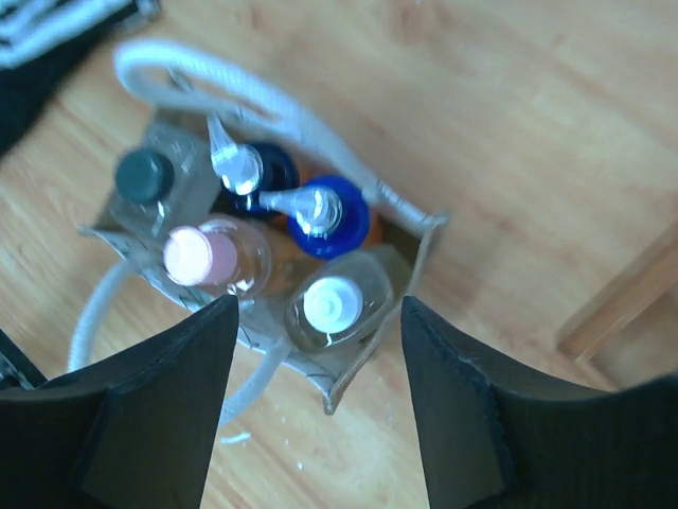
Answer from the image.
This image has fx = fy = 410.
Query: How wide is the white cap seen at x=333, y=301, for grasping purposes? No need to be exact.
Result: around 3cm
